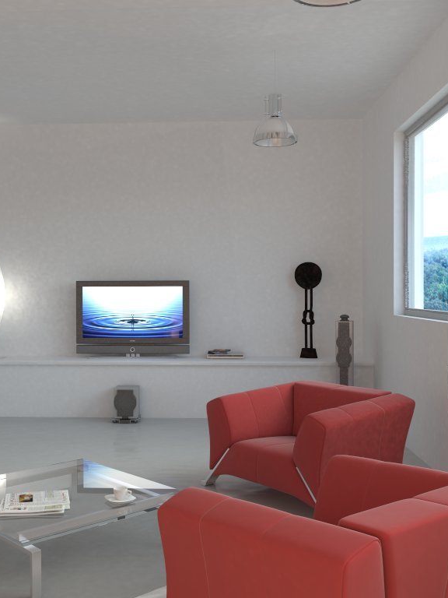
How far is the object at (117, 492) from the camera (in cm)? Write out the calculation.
Edges: (104, 497), (135, 497)
True span ≈ 16.8 cm
Apparent span = 135 - 104 = 31 px
Focal length ≈ 690 px
Depth = focal length · true span / apparent span = 690 · 16.8 / 31 = 373.9 cm
